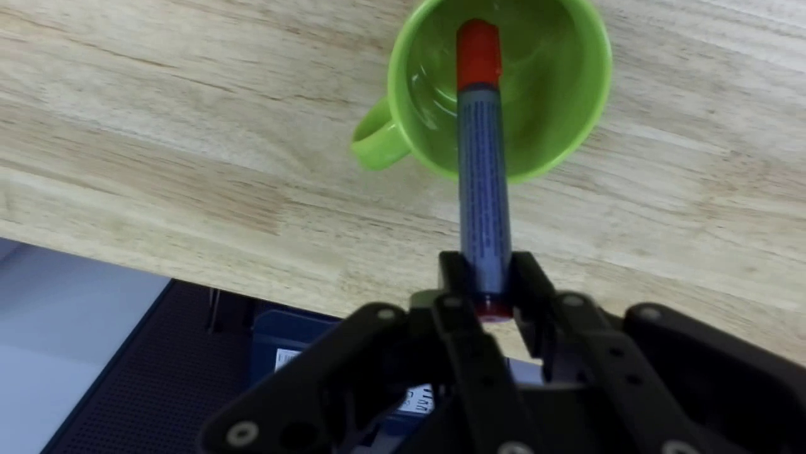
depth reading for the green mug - 23 cm
